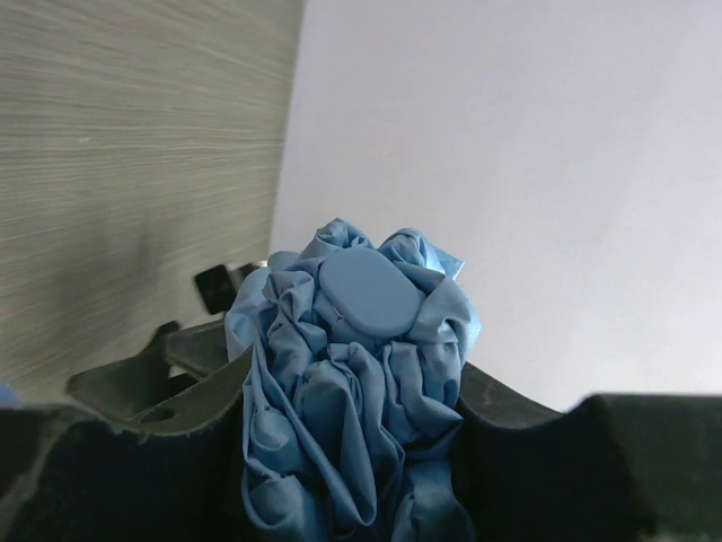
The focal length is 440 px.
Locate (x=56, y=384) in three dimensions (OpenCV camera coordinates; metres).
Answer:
(-0.231, 0.084, 0.331)

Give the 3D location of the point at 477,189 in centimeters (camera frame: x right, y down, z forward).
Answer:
(17.0, -12.4, 65.3)

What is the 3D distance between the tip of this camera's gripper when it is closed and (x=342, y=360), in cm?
7.1

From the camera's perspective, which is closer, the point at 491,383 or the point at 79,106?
the point at 491,383

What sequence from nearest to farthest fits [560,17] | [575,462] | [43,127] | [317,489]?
[575,462], [317,489], [43,127], [560,17]

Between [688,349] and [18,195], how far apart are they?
817 millimetres

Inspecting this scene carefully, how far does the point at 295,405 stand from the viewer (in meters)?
0.07

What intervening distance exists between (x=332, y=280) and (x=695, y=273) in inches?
28.61

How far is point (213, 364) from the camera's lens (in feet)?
0.88

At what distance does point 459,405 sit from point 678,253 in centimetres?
70.1

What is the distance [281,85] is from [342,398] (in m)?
0.59

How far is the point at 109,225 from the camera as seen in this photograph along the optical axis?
346 mm

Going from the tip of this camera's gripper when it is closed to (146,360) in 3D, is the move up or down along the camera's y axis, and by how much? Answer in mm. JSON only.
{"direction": "down", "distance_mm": 47}

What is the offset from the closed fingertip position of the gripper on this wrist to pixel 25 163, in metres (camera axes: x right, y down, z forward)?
(-0.200, -0.085, 0.115)

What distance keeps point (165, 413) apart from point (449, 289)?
0.06 metres

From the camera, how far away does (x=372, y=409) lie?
7.3 centimetres

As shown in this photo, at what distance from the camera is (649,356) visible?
67.2 centimetres

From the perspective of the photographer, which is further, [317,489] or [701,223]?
[701,223]

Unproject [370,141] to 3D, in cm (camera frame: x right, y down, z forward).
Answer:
(1.3, -19.6, 66.1)

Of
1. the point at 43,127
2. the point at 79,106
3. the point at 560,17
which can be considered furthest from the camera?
the point at 560,17

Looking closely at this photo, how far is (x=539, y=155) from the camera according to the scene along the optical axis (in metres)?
0.62

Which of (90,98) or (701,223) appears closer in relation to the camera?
(90,98)

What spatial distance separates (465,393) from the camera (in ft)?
0.27

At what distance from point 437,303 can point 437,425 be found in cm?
2.2

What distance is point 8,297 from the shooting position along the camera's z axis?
0.900ft

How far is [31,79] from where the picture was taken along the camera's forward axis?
0.837ft

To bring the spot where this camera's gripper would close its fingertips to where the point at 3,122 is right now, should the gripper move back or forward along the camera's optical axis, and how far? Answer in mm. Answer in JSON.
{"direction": "forward", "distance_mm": 97}
